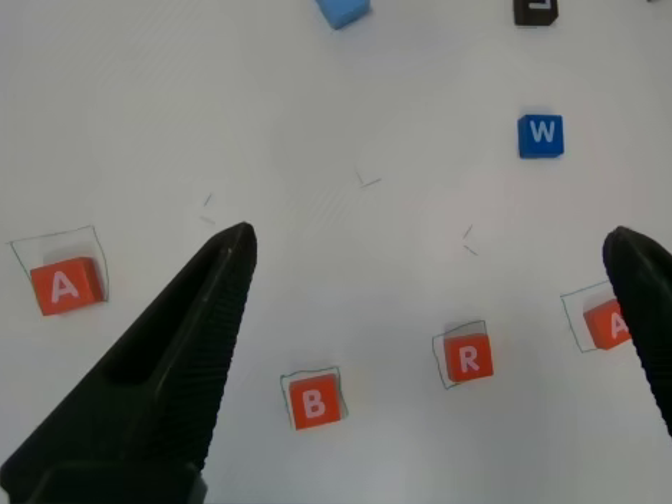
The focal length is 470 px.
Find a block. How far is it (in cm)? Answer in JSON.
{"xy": [65, 280], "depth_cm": 27.9}
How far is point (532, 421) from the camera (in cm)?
34.5
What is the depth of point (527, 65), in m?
0.36
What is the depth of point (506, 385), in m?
0.34
